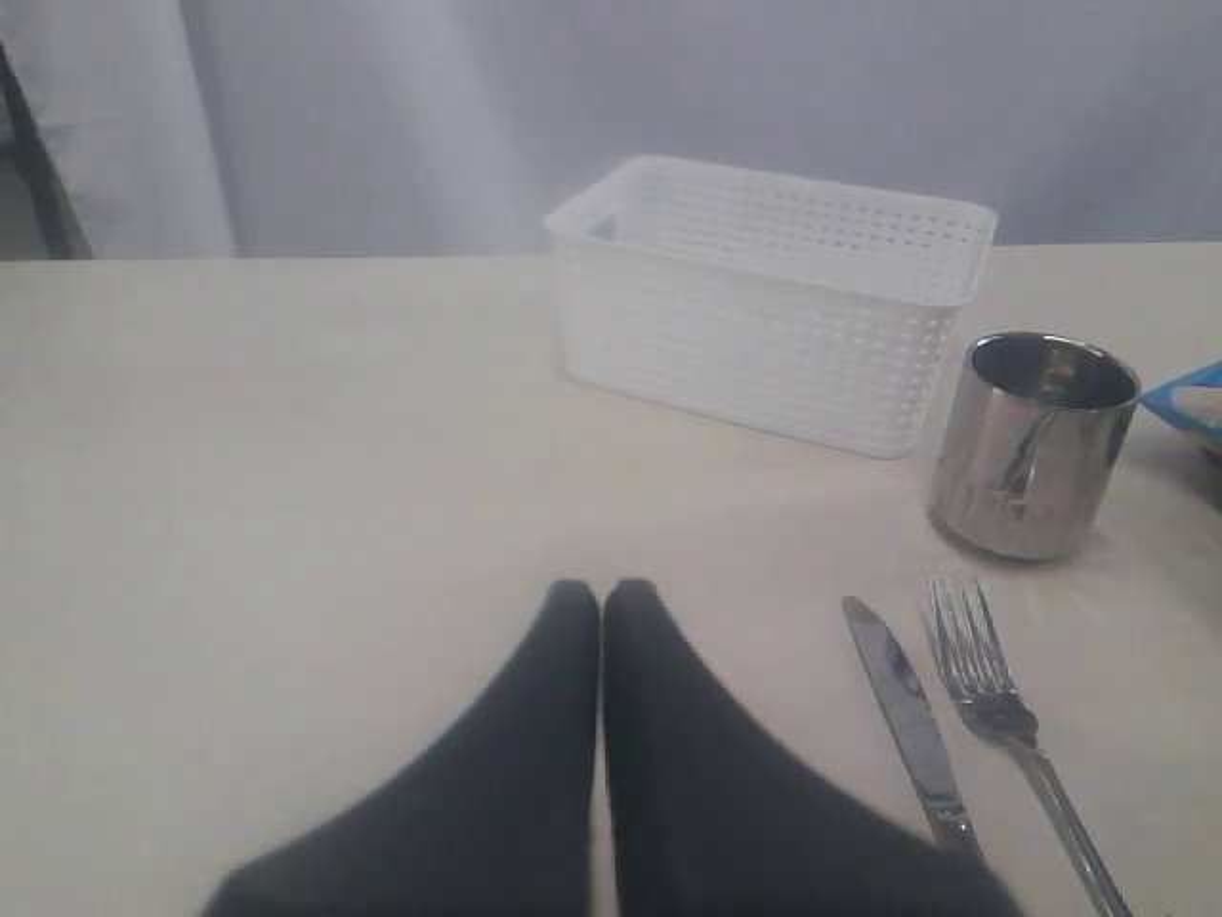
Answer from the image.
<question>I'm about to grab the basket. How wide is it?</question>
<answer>Approx. 7.8 in.</answer>
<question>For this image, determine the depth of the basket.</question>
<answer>Approx. 17.5 in.</answer>
